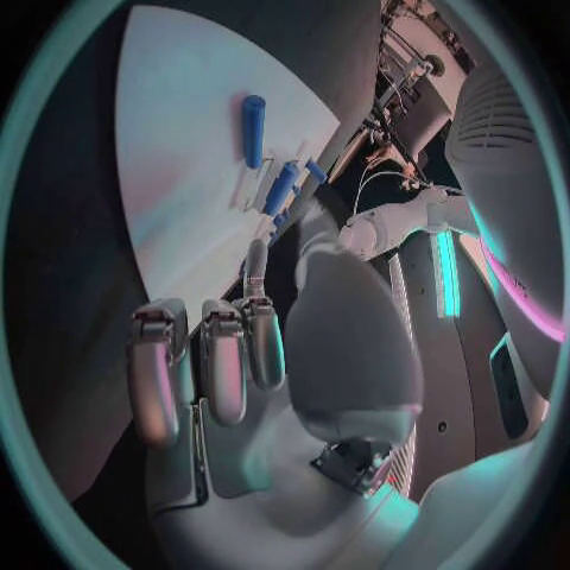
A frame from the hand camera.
Q: Please tell me the depth of the spot at 232,209 as seen from the camera. Report lengths in millimetres. Return JSON.
A: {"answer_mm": 164}
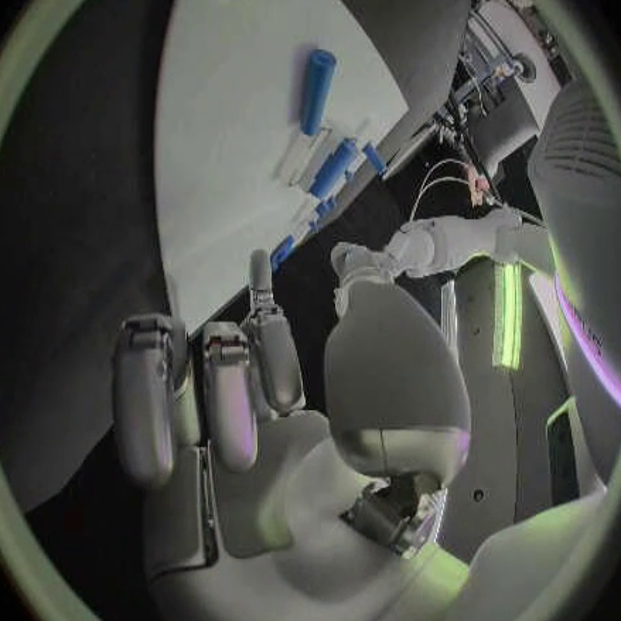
Q: Please tell me the depth of the spot at 269,229 as seen from the camera. Report lengths in millimetres. Return JSON.
A: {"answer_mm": 252}
